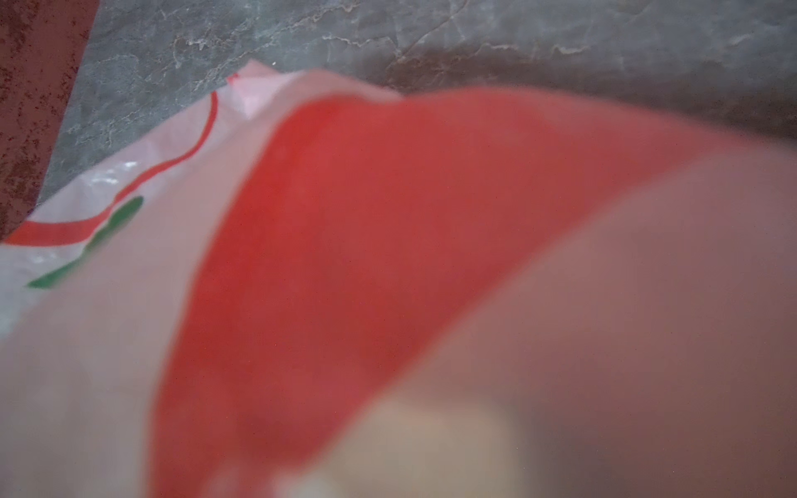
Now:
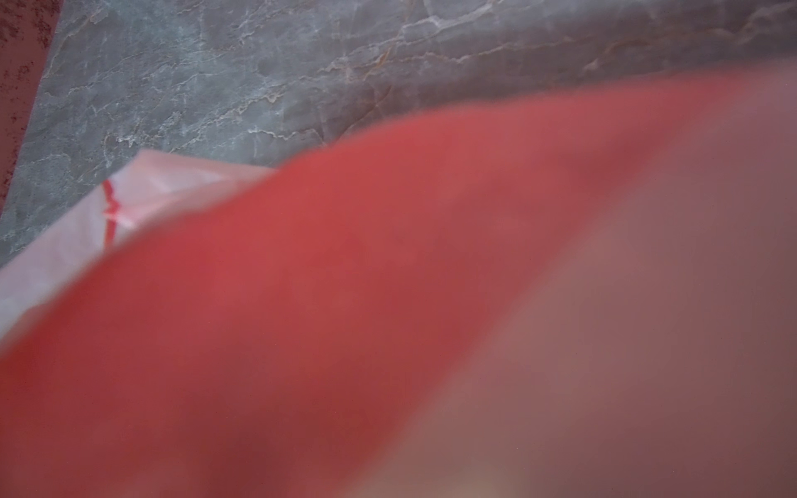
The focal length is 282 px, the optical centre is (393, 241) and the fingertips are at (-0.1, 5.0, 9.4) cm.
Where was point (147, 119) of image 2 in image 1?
[219, 24]
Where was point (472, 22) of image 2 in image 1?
out of view
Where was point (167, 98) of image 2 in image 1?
[240, 5]
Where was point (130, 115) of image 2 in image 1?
[201, 20]
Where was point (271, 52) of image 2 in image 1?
out of view
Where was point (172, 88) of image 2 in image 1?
out of view
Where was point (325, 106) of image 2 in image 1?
[400, 17]
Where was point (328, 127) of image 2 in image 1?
[403, 36]
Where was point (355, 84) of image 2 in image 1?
out of view
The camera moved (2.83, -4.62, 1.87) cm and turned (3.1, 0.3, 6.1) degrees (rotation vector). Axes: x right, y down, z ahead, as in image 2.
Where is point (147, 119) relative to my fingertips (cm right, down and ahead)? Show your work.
Match in image 1: (219, 24)
Lens distortion: small
Corrected for the turn = (219, 24) rotated by (-3.1, -0.3, -6.1) degrees = (203, 65)
Shift in x = 203 − 147 = 56 px
Pixels from centre = 203 − 393 = -190 px
Depth = (focal length × move right − pixels from centre × move ahead) ÷ shift = (282 × 2.83 − (-190) × 1.87) ÷ 56 = (798.06 − (-355.3)) ÷ 56 = 1153.36 ÷ 56 = 20.6 cm
Right of the camera ≈ -18.1 cm
Down from the camera ≈ -8.4 cm
From the fingertips = (right, down, depth) − fingertips = (-18.1, -8.4, 20.6) − (-0.1, 5.0, 9.4) = (-18.0, -13.4, 11.2) cm
Between the fingers? no
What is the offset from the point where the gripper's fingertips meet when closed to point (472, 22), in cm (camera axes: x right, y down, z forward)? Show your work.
Match in image 1: out of view, so can't triangulate
Estimated depth ≈ 13.4 cm
Right of the camera ≈ 3.8 cm
Down from the camera ≈ -9.8 cm
From the fingertips = (right, down, depth) − fingertips = (3.8, -9.8, 13.4) − (-0.1, 5.0, 9.4) = (3.9, -14.8, 4.0) cm
Between the fingers? no
